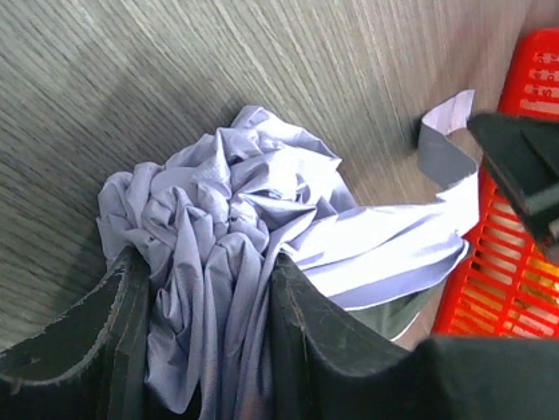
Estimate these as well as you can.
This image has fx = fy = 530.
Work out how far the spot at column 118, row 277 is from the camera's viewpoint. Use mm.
Somewhere near 120 mm.
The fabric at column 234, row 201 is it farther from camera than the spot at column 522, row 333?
no
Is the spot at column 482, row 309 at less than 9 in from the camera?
no
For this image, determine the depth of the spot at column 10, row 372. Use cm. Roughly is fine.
The depth is 7 cm.
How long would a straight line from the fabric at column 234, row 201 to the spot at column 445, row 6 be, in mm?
Estimated: 253 mm.
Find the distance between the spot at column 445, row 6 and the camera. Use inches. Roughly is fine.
Roughly 13 in.
